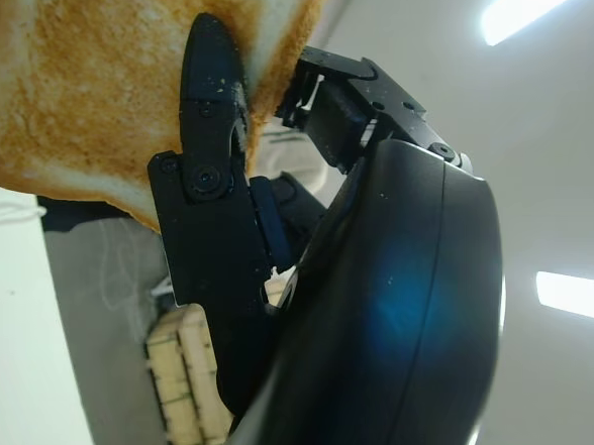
Query: Does point (x=198, y=249) sit beyond the 2 inches mark from the camera? Yes or no?
Result: yes
Query: How far does point (x=347, y=347) sit from point (x=222, y=310)? Tell me briefly.
Result: About 1.2 inches.
Query: How much distance separates the camera from point (x=29, y=381)? Tell me briefly.
Result: It's roughly 13.5 inches from the lens.
Query: What distance is point (x=233, y=295) from the camera at? Tell me briefly.
Result: Estimated at 2.8 inches.
Query: Taking depth into account, what's the distance between point (x=198, y=249) and point (x=9, y=408)? Tell me briefly.
Result: About 15.9 inches apart.
Query: Which of these two is further from the camera: point (x=33, y=363), point (x=9, y=408)? Tell me briefly.
Result: It's point (x=33, y=363).
Query: Where along the depth axis is point (x=347, y=347), counting from the camera? Tell me briefly.
Result: That's 2.2 inches.
Query: Estimate the true distance between point (x=33, y=363) and point (x=29, y=381). Tell me briefly.
Result: roughly 0.9 inches
